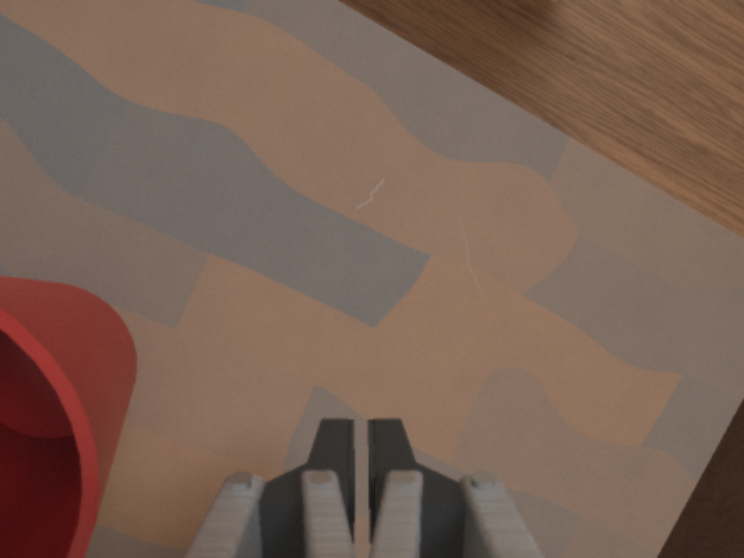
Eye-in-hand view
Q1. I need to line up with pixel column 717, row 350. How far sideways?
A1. 0.142 m right.

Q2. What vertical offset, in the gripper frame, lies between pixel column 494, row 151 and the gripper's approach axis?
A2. 0.058 m up.

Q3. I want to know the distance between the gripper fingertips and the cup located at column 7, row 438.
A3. Roughly 0.131 m.

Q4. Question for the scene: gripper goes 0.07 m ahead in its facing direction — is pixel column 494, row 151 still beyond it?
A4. Yes.

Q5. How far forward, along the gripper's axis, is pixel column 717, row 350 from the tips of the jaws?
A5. Roughly 0.108 m.

